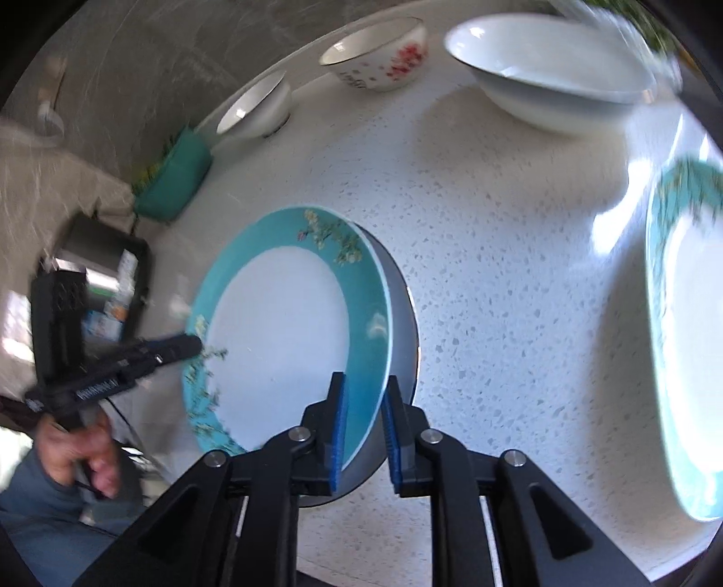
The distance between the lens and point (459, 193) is 5.9 inches.
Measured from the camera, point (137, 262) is 13.8 inches away.
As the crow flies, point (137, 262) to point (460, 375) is 19.7 inches.
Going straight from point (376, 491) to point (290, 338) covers 4.3 inches.
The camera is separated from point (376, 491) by 5.2 inches.
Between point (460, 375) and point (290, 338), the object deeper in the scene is point (290, 338).
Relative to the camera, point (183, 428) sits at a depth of 9.4 inches.
